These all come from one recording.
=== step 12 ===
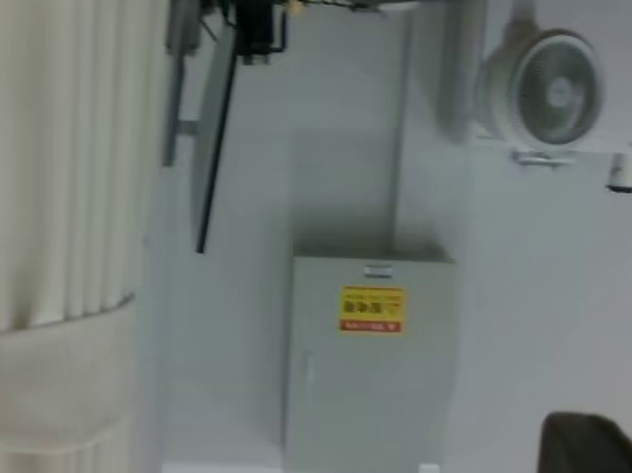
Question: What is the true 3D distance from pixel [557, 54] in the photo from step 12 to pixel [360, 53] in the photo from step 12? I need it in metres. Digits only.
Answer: 0.63

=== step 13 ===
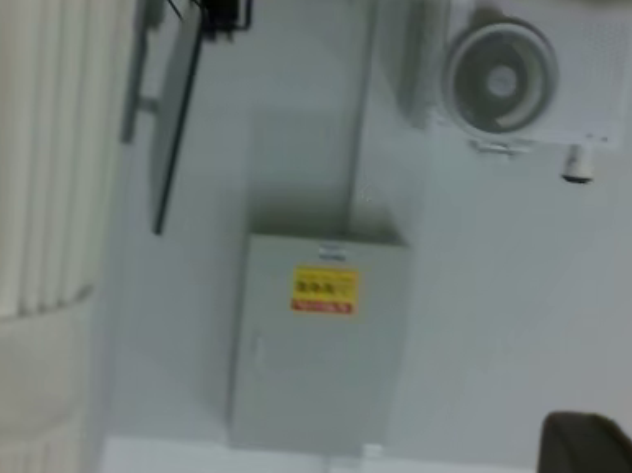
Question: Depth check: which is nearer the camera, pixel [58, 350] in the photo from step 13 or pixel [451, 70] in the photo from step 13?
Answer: pixel [58, 350] in the photo from step 13

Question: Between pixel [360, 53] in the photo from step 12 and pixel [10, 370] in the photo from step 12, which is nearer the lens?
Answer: pixel [10, 370] in the photo from step 12

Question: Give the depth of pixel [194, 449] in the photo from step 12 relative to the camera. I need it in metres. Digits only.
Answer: 3.57

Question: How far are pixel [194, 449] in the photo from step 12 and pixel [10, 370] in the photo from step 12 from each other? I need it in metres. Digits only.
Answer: 2.89

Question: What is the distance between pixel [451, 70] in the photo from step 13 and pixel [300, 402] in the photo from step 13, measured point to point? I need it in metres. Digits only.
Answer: 1.25

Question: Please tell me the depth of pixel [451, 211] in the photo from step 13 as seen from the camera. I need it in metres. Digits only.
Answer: 3.43

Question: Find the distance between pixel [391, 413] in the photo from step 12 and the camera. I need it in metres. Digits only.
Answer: 3.51

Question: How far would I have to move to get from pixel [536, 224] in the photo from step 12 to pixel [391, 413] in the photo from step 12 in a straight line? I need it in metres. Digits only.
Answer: 0.82

